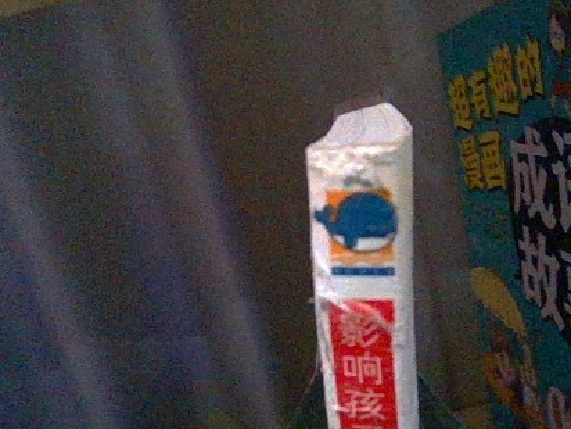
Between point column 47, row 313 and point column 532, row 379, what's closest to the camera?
point column 532, row 379
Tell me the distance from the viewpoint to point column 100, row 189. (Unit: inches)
17.8
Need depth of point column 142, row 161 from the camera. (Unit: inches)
17.7
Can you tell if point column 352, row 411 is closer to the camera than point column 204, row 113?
yes
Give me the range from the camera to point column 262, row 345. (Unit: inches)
18.9
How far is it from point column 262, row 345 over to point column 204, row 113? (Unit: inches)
7.9
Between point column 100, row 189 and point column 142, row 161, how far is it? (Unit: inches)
1.6
